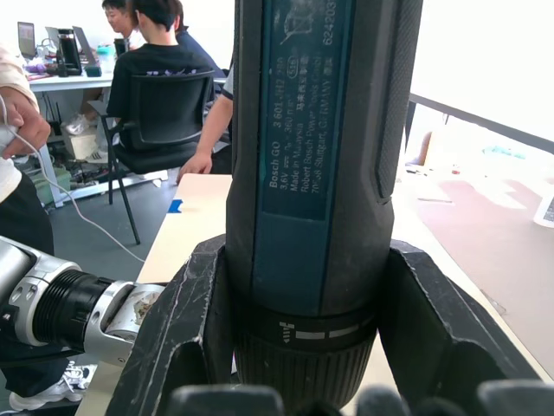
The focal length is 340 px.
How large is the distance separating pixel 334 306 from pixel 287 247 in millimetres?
16

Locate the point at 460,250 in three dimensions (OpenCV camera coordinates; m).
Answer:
(0.251, 0.062, 0.466)

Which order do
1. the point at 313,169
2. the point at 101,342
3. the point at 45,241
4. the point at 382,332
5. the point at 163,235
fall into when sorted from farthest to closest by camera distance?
the point at 45,241 > the point at 163,235 > the point at 101,342 > the point at 382,332 > the point at 313,169

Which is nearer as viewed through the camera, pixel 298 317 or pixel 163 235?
pixel 298 317

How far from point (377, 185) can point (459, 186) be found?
2.295ft

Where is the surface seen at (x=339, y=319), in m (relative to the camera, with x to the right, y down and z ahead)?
(0.013, 0.024, 0.071)

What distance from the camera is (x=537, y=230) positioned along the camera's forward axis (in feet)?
1.739

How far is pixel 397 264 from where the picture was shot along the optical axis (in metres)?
0.073

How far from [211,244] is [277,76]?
42mm

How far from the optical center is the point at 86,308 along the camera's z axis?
0.243 metres

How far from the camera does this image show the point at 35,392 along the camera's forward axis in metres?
0.921

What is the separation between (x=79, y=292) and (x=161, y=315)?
0.233 m

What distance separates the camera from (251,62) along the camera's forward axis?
0.202 ft

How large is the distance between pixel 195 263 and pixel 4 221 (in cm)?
78.9

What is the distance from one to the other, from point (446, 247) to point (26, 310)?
0.474 m

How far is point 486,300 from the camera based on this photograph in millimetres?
376

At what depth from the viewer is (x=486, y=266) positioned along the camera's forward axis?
43.4 centimetres

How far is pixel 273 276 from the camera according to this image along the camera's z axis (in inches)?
2.74

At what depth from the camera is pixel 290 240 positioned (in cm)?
6.6

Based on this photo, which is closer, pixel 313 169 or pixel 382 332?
pixel 313 169

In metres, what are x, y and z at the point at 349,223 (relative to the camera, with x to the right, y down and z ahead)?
(0.013, 0.003, 0.064)

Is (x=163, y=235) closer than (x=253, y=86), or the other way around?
(x=253, y=86)

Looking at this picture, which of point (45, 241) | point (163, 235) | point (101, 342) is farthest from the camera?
point (45, 241)
